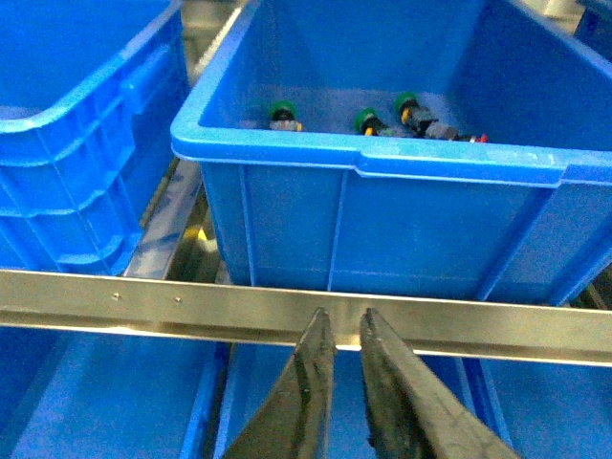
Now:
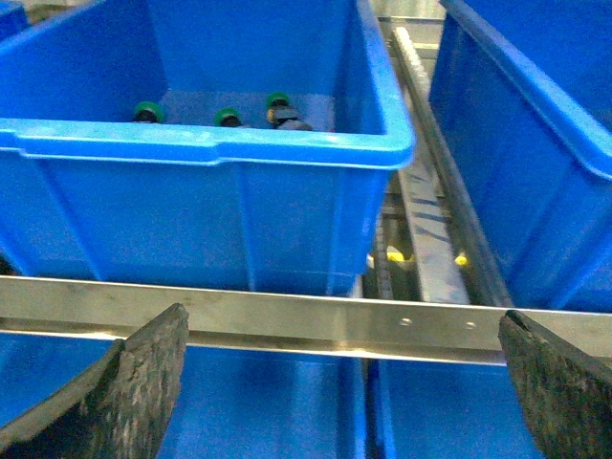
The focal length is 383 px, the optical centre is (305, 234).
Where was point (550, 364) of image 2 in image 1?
on the gripper
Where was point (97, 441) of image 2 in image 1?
on the gripper
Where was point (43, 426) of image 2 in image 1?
on the gripper
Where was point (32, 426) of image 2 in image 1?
on the gripper
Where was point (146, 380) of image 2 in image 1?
on the gripper
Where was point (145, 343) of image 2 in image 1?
on the gripper
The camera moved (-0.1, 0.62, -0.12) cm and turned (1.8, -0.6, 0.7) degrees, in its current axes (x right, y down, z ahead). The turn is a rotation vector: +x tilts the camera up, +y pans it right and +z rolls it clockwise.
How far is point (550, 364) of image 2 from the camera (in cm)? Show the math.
Match in image 1: it moves with the camera, so can't triangulate
Depth by eye ~ 8.2 cm
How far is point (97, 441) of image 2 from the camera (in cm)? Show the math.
Match in image 1: it moves with the camera, so can't triangulate
Depth by eye ~ 6.5 cm
